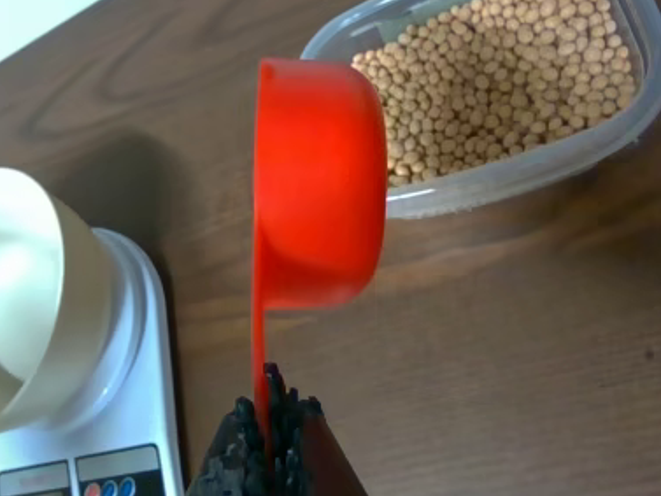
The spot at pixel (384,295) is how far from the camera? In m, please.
Approx. 0.330 meters
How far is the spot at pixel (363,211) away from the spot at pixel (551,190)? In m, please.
Approx. 0.237 meters
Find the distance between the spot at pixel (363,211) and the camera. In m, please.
Approx. 0.105 meters
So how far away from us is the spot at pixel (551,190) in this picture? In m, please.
Approx. 0.314 meters
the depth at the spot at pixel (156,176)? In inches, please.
Approx. 16.5 inches
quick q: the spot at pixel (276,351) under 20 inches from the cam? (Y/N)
Y
